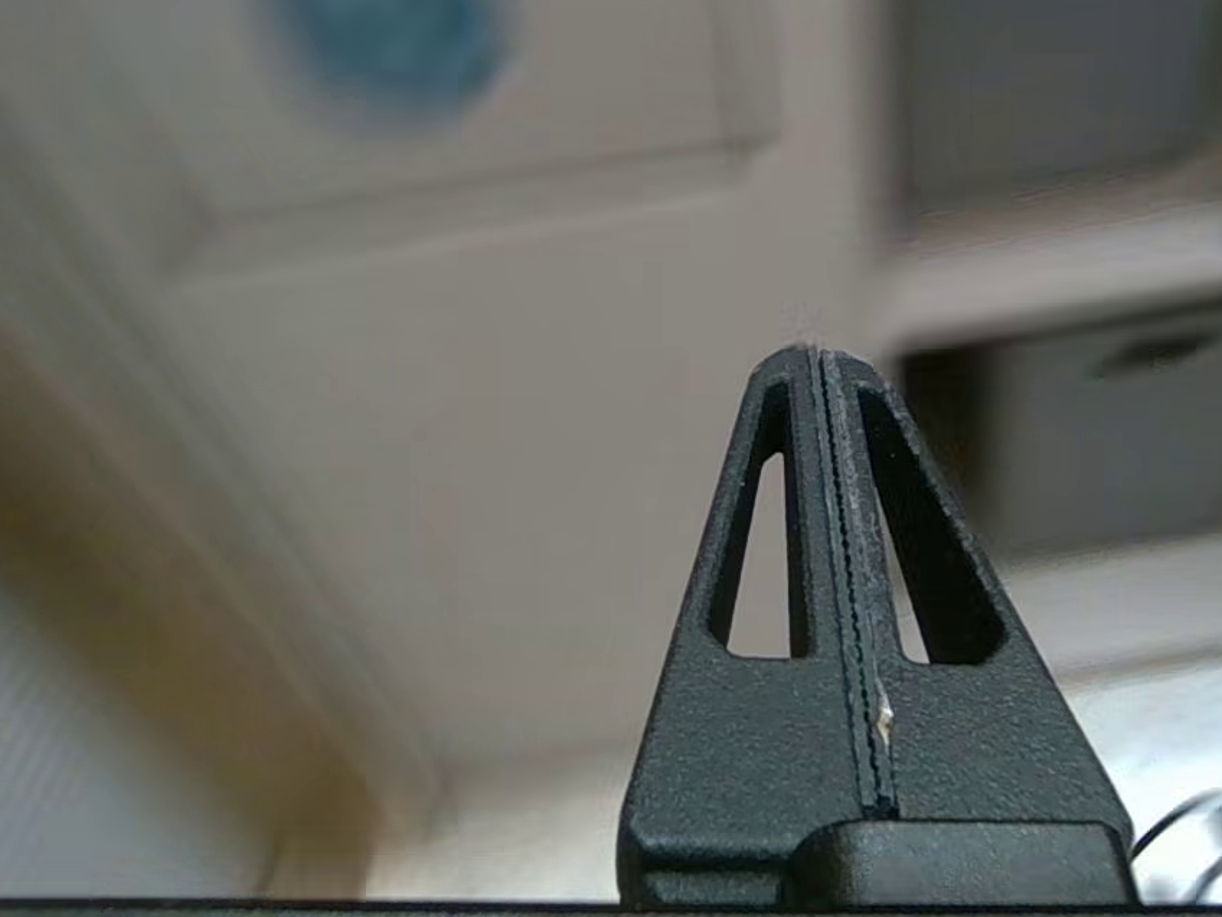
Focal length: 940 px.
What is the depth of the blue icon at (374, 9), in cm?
40.9
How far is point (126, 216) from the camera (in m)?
0.457
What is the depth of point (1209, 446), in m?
0.802
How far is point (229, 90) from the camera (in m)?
0.434
